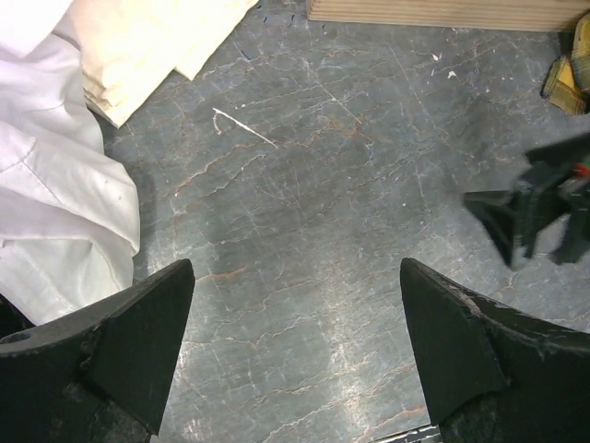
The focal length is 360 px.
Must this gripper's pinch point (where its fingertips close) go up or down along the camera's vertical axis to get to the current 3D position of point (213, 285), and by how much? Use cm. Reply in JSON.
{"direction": "down", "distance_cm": 3.8}

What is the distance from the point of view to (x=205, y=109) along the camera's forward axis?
0.33 metres

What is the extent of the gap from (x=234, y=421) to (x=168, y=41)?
33.9cm

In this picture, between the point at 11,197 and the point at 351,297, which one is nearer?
the point at 11,197

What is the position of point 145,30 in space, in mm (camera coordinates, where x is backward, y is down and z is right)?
(-310, -165, -135)

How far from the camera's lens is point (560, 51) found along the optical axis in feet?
1.37

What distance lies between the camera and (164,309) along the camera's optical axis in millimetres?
117

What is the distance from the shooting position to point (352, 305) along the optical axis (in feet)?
1.13

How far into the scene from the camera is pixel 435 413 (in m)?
0.11

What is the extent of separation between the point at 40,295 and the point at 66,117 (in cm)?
13.4

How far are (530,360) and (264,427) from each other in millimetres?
309

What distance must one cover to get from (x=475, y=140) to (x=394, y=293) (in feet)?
0.61

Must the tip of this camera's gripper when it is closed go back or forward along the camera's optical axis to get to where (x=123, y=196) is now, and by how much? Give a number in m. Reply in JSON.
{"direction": "forward", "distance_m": 0.109}

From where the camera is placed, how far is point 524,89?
40.3 cm

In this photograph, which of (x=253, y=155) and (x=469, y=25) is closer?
(x=253, y=155)

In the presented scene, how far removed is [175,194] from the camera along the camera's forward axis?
0.32 metres

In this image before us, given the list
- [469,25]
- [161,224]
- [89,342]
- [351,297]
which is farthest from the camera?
[469,25]

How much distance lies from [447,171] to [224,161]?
0.748ft

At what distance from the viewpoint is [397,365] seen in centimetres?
34.8

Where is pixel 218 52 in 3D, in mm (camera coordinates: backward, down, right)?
(-336, -158, -77)

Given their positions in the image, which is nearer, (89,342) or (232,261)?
(89,342)

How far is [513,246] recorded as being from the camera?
0.843 ft

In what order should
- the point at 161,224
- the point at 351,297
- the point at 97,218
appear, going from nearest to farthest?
the point at 97,218 → the point at 161,224 → the point at 351,297

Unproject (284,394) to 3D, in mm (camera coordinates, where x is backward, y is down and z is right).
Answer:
(-324, 157, -15)

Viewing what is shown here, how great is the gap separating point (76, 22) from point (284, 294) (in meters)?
0.29

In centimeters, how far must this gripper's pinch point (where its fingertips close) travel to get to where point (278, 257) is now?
18.5

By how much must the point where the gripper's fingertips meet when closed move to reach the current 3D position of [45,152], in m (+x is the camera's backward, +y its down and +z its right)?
(-0.064, -0.060, -0.150)
